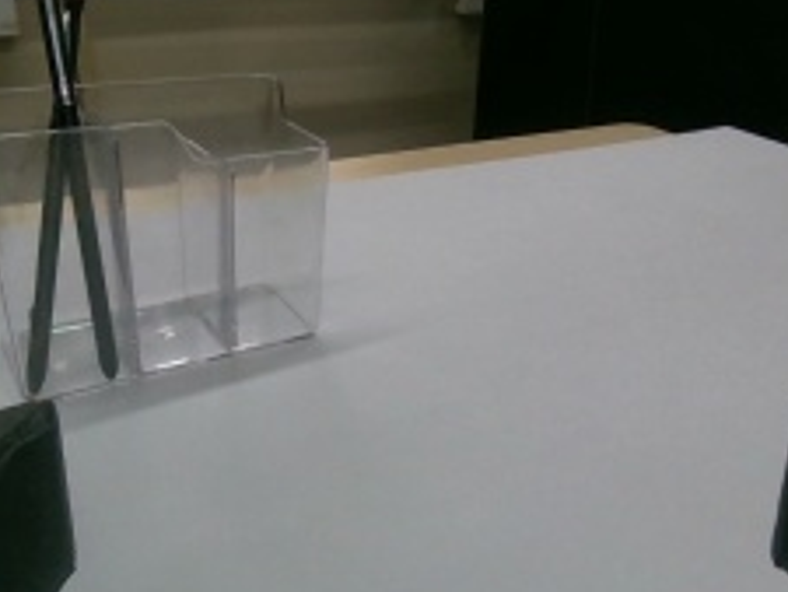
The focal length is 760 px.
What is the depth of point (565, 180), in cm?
55.0
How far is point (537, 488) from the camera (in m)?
0.27
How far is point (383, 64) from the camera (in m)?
1.82
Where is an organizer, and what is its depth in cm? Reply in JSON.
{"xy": [194, 162], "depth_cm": 26.9}
